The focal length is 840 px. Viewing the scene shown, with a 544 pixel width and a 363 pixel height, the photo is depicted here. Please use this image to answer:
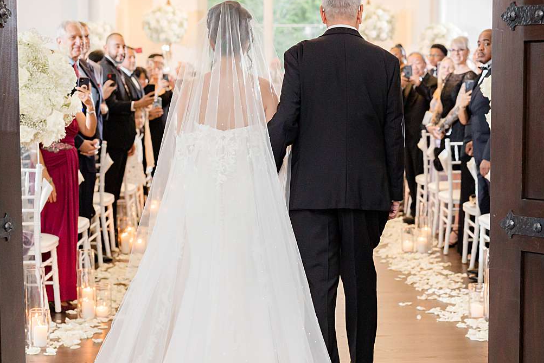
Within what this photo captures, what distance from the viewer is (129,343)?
353 cm

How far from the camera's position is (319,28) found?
15448 millimetres

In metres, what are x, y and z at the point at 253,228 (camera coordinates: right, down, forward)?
(-0.08, 0.20, 3.57)

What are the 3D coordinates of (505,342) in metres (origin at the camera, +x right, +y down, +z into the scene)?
(0.88, 0.61, 3.09)

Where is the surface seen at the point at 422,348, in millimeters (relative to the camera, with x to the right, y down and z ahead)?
(850, 948, 4697)

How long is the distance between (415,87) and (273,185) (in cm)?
580

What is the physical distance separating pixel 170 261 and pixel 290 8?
1223cm

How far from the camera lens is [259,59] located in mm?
3785

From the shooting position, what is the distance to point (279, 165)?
12.8ft

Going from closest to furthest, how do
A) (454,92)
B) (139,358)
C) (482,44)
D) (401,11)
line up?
1. (139,358)
2. (482,44)
3. (454,92)
4. (401,11)

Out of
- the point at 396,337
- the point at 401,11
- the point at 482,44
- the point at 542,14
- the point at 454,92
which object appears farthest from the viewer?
the point at 401,11

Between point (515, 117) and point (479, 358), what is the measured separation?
1937 mm

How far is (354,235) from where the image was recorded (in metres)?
3.96

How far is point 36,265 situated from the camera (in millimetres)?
4999

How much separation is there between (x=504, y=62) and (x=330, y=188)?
113 cm

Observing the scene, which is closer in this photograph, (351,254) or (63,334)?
(351,254)

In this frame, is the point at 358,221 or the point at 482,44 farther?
the point at 482,44

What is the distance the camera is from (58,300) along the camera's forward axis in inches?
219

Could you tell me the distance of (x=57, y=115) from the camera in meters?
4.74

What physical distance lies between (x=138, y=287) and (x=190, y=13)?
11964 millimetres

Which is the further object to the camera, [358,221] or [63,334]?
[63,334]

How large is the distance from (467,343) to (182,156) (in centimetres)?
212

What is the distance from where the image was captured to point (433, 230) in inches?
313
